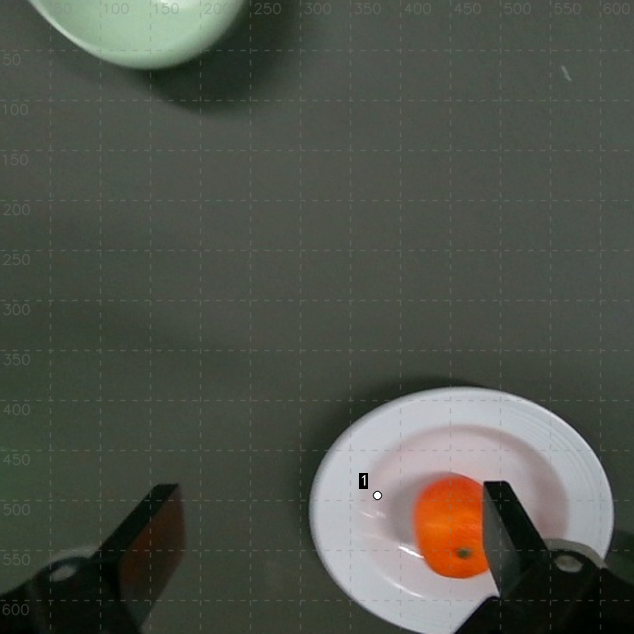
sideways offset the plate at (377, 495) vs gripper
1.8 cm right
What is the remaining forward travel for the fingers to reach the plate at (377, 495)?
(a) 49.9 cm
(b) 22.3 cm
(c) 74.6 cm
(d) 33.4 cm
(b) 22.3 cm
